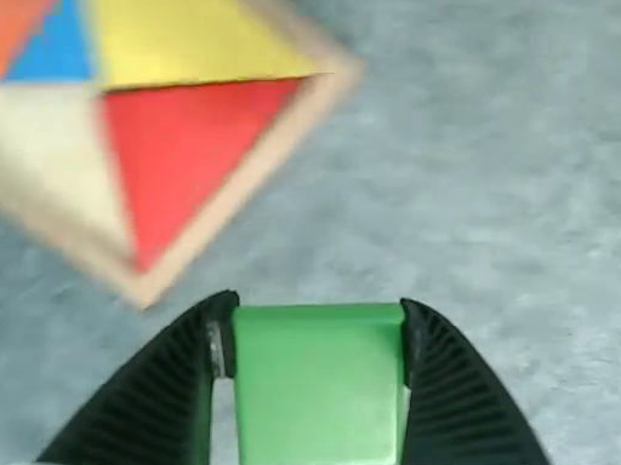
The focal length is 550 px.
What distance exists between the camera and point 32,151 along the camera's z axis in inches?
7.73

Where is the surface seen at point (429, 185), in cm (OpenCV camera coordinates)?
(4.5, -1.8, 20.5)

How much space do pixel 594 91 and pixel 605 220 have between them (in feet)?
0.167

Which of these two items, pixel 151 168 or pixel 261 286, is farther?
pixel 261 286

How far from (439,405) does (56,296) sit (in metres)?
0.179

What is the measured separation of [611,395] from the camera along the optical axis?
0.242 meters

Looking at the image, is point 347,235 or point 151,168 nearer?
point 151,168

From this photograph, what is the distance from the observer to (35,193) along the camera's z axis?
198 mm

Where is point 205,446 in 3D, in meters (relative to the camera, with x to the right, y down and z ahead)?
(-0.017, 0.036, 0.093)

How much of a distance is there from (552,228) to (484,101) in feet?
0.191

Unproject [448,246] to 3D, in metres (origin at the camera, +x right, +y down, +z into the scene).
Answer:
(0.054, 0.005, 0.214)

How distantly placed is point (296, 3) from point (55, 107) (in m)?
0.091

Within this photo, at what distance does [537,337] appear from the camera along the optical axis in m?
0.231

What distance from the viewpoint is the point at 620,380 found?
0.785 feet

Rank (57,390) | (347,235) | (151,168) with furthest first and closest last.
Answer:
(57,390) → (347,235) → (151,168)

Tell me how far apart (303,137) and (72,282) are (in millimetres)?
109

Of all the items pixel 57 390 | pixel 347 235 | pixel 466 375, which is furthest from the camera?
pixel 57 390

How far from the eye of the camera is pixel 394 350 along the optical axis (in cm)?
11.0

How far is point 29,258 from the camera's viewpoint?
0.215 meters

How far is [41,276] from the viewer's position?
218 mm

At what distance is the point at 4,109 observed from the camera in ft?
0.625

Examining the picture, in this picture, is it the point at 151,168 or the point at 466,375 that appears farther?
the point at 151,168
